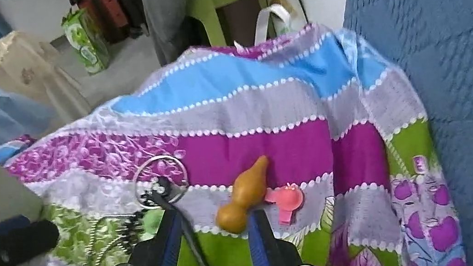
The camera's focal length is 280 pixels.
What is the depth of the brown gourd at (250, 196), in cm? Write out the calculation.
True span ~ 2.9 cm
Endpoints: (232, 186), (261, 202)
Span in the image = sqrt((261 - 232)**2 + (202 - 186)**2) = 33 px
Depth = focal length * true span / span in the image = 280 * 2.9 / 33 = 24.6 cm
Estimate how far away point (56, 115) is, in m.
0.868
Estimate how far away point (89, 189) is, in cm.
30.9
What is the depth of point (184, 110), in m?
0.354
